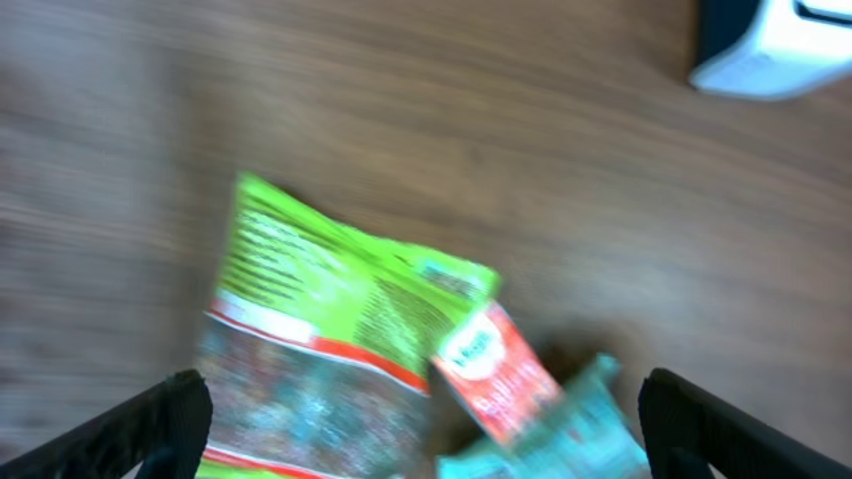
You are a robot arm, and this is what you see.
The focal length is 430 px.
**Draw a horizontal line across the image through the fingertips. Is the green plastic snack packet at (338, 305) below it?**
No.

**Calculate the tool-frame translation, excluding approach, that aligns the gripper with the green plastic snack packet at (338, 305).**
Move the gripper 0.043 m left and 0.050 m down.

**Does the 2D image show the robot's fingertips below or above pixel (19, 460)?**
In the 2D image, the robot's fingertips are above pixel (19, 460).

